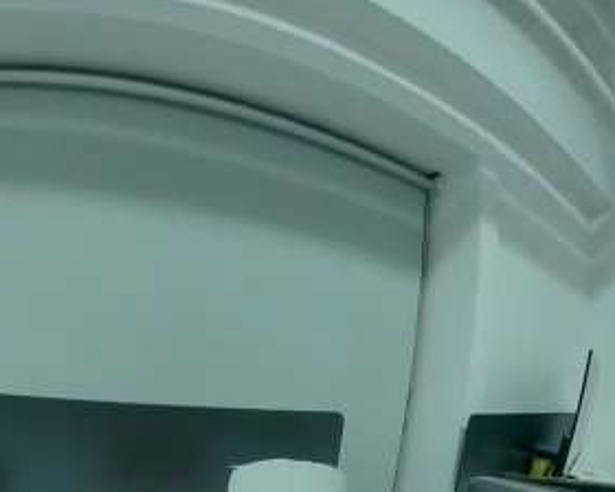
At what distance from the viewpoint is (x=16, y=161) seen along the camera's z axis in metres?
0.707

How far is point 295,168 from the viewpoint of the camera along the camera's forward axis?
40.69 inches

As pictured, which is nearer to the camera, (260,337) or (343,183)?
(260,337)

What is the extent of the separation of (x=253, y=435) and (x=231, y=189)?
648 millimetres

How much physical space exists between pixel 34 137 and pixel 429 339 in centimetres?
129.5

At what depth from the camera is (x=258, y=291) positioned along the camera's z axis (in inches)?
34.80

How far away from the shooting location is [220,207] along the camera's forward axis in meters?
0.901

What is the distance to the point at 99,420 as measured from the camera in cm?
41.9

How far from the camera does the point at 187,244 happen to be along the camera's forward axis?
2.743ft

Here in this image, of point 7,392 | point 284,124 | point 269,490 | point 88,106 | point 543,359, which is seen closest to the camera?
point 269,490

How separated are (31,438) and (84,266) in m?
0.440

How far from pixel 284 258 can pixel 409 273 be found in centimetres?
45.6

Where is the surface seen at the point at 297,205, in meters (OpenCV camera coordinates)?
(-0.028, -0.118, 1.003)

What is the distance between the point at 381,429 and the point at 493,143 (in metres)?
1.073

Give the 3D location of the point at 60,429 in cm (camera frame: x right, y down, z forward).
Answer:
(-39.8, 26.2, 38.6)

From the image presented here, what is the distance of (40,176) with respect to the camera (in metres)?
0.723

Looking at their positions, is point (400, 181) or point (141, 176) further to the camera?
point (400, 181)

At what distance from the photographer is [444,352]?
0.980m

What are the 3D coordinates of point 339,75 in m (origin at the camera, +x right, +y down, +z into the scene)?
(0.085, -0.451, 0.901)

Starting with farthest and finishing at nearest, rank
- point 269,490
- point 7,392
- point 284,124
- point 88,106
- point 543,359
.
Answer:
point 543,359, point 284,124, point 88,106, point 7,392, point 269,490

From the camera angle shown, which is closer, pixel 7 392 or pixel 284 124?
pixel 7 392

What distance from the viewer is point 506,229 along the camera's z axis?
1.133 m

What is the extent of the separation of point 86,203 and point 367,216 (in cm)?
80.7
